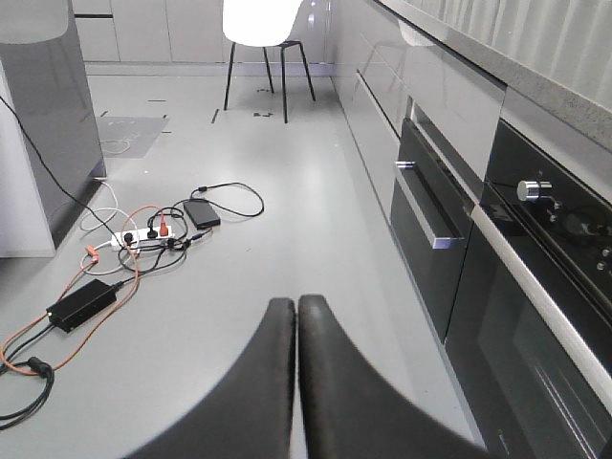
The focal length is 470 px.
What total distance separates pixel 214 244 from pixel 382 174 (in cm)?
72.9

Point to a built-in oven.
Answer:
(545, 287)

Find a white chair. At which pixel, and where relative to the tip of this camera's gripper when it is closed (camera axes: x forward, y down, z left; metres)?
[263, 29], offset (2.691, -1.102, 0.184)

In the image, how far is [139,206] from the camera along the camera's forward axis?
2.010 meters

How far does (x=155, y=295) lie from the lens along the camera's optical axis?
151.3 centimetres

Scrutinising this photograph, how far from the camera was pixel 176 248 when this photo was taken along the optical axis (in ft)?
5.685

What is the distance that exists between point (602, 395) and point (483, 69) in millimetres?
590

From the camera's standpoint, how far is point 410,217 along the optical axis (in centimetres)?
144.8

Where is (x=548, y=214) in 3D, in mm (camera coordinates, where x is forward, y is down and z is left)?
(694, 7, -370)

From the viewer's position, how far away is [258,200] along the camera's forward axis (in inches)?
81.50

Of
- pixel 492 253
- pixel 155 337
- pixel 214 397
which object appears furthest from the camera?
pixel 155 337

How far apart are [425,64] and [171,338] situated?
1032mm

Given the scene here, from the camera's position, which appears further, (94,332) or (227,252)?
(227,252)

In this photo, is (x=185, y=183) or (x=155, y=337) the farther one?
(x=185, y=183)

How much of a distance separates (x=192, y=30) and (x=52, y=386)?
303.7cm

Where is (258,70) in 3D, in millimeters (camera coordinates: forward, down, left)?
(3797, -1120, 287)

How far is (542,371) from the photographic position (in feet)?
2.412

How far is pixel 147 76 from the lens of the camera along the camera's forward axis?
376.1 centimetres

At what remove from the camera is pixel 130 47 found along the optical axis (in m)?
3.708

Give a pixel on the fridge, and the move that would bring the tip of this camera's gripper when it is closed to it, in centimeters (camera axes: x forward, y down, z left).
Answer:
(49, 96), offset (156.2, -43.3, 86.6)
